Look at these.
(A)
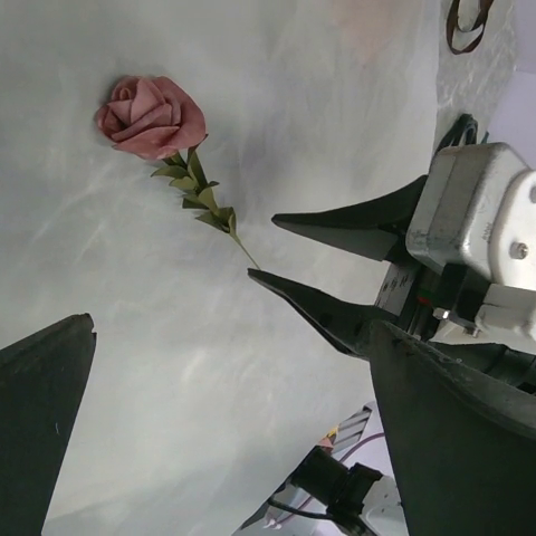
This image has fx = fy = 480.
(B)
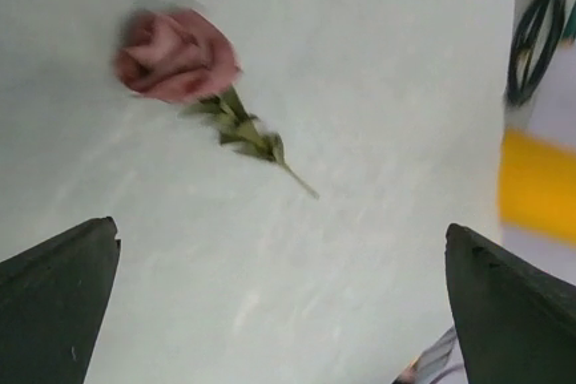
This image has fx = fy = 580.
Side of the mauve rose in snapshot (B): left.
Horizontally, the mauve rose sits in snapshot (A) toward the left.
